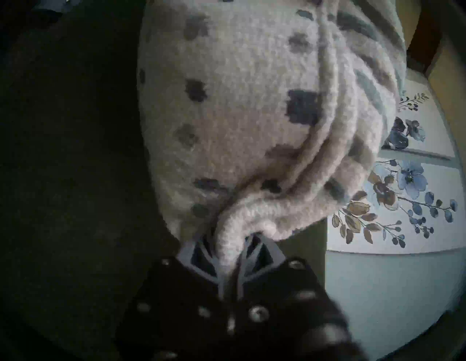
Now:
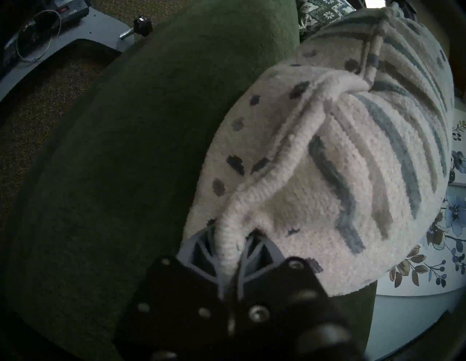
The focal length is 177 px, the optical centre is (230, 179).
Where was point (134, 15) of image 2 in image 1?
out of view
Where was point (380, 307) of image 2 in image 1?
[334, 263]
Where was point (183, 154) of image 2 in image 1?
[76, 57]
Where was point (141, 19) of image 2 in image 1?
out of view
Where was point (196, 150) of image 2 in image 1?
[90, 55]
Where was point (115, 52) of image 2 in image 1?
[59, 15]
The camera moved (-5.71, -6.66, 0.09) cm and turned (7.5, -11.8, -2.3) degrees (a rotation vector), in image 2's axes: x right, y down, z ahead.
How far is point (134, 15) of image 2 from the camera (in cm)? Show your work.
Match in image 1: out of view, so can't triangulate
Depth by eye: about 51.5 cm
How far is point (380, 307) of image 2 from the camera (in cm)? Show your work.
Match in image 1: (334, 263)
Lens distortion: too large to triangulate
Depth by eye: about 69.1 cm
